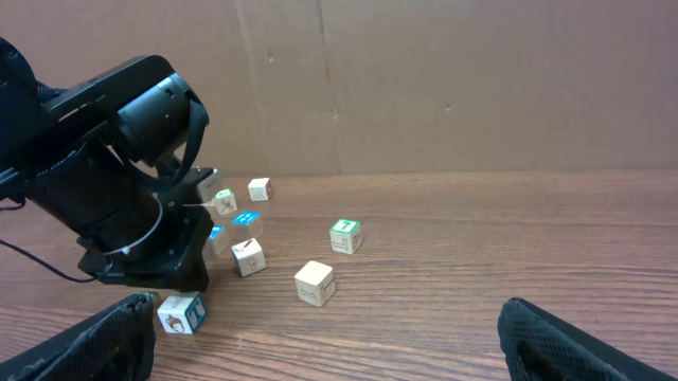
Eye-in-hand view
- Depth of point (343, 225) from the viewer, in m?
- ~0.429 m.
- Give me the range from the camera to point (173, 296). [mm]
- ~346 mm.
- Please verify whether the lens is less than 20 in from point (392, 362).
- Yes.
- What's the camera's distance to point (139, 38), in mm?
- ~638 mm.
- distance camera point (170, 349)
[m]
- ~0.325 m.
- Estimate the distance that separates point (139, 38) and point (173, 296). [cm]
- ~52.9 cm.
